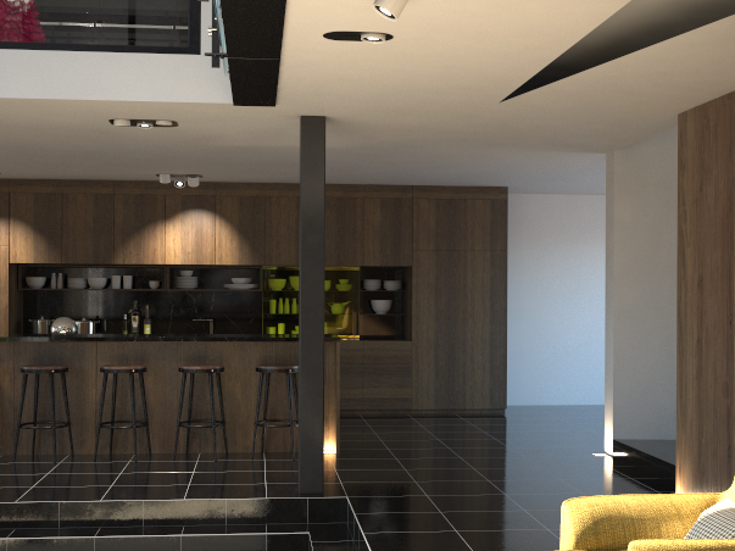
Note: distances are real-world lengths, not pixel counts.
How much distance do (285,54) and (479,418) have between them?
7310 mm

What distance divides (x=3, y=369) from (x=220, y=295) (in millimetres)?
4118

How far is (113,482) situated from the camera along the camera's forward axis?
8120mm

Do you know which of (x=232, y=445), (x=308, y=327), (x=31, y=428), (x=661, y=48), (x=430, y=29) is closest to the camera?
(x=430, y=29)

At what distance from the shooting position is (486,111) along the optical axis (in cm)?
749

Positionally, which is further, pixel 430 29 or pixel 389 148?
pixel 389 148

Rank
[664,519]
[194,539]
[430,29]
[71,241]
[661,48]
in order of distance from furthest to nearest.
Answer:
[71,241] > [194,539] > [661,48] > [430,29] > [664,519]

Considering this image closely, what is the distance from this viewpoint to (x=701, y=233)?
712 centimetres

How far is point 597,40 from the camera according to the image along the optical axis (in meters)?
6.73

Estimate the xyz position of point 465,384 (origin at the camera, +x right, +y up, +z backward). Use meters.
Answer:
(1.15, -1.29, -12.76)

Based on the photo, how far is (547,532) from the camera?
6.48 meters

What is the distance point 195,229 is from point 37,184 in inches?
72.5

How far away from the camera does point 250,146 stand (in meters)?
9.42

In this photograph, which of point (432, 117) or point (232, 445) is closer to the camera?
point (432, 117)

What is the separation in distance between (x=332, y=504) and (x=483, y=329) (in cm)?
557

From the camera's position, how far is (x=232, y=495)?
25.0 feet

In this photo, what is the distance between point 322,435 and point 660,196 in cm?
387

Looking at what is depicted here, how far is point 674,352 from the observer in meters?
9.47

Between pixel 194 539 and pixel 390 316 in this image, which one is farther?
pixel 390 316

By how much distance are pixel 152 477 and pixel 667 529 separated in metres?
5.18

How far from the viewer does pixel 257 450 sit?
964 centimetres

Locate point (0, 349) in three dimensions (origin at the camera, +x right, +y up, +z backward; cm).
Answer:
(-319, -64, -942)

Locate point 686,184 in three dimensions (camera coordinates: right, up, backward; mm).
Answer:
(2182, 620, -7374)
